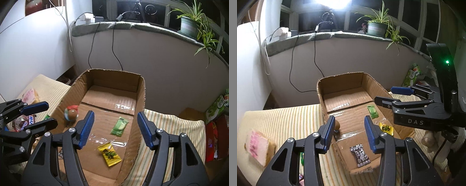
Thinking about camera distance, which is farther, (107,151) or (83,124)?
(107,151)

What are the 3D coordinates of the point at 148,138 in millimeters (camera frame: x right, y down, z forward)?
(32, 45, 70)

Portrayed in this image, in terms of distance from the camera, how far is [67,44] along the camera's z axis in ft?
1.75

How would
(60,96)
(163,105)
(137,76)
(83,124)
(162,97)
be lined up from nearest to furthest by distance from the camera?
(83,124) → (137,76) → (60,96) → (162,97) → (163,105)

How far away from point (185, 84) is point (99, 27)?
59.2 centimetres

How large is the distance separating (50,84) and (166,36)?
1.850ft

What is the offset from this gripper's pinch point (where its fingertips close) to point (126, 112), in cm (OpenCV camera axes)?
(2.9, 1.9, 8.5)

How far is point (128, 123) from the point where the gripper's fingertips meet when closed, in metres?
0.08

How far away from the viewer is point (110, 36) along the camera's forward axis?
41.0cm

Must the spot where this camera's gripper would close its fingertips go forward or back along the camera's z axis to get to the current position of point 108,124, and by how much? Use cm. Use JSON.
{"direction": "forward", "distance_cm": 6.6}

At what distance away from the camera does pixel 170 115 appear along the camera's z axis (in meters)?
0.20

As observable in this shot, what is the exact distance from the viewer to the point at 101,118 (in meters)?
0.21

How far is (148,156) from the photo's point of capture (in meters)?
0.14

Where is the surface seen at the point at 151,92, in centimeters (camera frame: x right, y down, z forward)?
(24.5, 1.6, 54.9)

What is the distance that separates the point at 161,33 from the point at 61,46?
0.62 meters

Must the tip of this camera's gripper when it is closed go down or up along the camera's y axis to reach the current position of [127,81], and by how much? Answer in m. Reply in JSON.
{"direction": "up", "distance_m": 0.061}

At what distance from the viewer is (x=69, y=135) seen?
0.213ft

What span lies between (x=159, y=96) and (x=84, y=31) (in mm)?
644

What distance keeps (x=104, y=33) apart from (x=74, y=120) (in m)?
0.44

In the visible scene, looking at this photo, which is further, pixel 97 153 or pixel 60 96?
pixel 60 96

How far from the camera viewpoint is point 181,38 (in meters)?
0.26

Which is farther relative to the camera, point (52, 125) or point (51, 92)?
point (51, 92)

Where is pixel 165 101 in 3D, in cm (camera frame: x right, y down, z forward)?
(35.7, 7.9, 54.9)

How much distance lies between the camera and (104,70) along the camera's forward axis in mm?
249

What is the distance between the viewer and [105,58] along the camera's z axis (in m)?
0.52

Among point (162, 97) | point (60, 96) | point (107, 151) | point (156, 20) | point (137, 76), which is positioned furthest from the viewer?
point (156, 20)

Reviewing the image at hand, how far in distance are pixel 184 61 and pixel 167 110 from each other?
409 millimetres
